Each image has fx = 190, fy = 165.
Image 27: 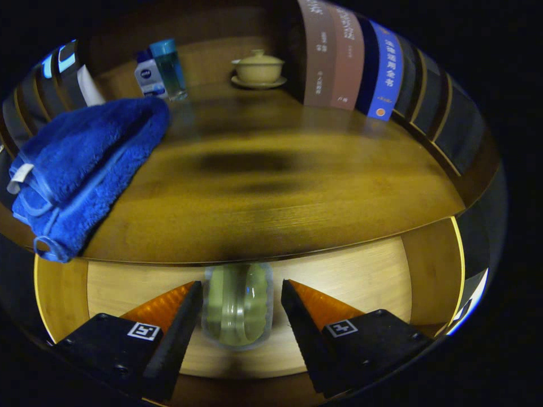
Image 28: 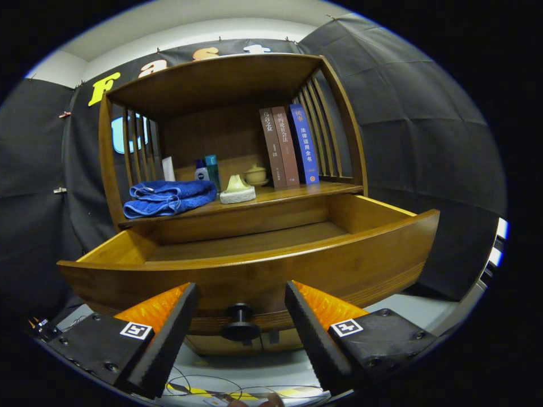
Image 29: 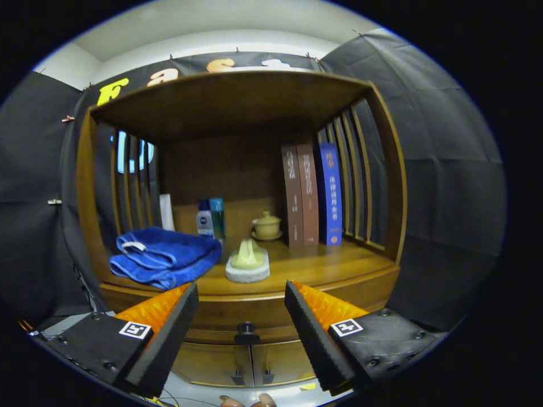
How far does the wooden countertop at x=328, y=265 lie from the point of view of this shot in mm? 300
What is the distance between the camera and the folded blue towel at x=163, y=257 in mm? 252
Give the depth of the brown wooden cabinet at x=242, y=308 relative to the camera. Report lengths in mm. 212
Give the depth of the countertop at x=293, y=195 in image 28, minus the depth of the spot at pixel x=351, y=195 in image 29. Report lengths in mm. -109
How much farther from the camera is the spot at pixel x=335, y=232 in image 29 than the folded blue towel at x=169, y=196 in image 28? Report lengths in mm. 88
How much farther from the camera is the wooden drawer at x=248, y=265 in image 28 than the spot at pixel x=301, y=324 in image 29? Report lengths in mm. 42
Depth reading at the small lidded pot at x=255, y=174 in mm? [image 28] 561
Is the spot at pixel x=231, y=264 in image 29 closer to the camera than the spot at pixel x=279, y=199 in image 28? yes
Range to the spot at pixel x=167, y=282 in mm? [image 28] 122
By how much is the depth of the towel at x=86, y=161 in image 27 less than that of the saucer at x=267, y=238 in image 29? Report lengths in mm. 405
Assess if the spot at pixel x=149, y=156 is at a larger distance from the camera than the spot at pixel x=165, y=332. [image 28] yes
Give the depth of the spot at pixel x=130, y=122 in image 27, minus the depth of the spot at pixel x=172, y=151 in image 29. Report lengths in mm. -429
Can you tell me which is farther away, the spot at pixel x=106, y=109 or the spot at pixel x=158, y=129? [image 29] spot at pixel x=158, y=129
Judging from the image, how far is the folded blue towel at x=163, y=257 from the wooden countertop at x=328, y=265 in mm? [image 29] 282
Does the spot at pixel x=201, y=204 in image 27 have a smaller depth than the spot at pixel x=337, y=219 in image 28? yes
